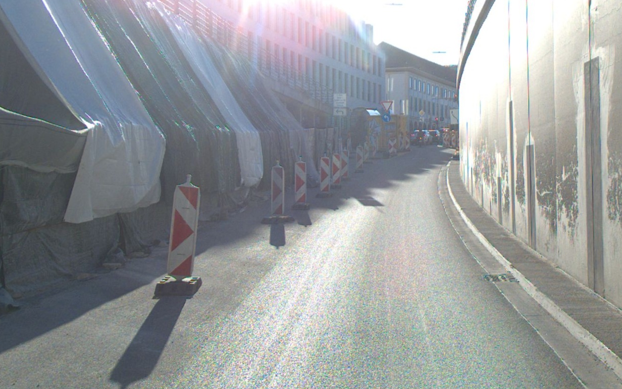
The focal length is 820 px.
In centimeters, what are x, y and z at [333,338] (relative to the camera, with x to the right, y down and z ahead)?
(20, 120, 715)

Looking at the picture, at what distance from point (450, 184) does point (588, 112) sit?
67.8 feet

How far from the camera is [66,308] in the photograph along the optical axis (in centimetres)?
860

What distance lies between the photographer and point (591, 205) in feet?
29.9

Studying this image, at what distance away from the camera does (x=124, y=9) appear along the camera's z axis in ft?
56.7

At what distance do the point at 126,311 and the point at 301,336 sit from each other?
7.00 ft

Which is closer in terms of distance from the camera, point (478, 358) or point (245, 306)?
point (478, 358)

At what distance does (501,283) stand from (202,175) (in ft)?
24.6

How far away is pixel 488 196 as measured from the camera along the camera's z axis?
1958 centimetres

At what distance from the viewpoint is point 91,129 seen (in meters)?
10.7

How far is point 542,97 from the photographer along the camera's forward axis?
38.8 ft

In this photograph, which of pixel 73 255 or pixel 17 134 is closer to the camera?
pixel 17 134

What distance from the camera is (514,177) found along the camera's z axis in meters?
14.7

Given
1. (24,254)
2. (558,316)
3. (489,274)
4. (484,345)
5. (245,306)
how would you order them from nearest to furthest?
(484,345) < (558,316) < (245,306) < (24,254) < (489,274)

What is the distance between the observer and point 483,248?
540 inches

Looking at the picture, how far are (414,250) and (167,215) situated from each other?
4677 millimetres

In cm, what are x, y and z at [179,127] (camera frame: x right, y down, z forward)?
(-243, -120, 1532)

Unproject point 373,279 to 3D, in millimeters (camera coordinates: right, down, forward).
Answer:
(812, 1042, 10504)

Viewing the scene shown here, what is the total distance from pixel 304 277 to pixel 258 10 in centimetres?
6573

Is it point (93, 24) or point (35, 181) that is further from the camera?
point (93, 24)

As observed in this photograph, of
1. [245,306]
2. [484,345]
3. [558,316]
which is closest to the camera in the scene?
[484,345]

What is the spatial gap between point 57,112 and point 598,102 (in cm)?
680

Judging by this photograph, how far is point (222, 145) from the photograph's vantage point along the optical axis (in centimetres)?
1897
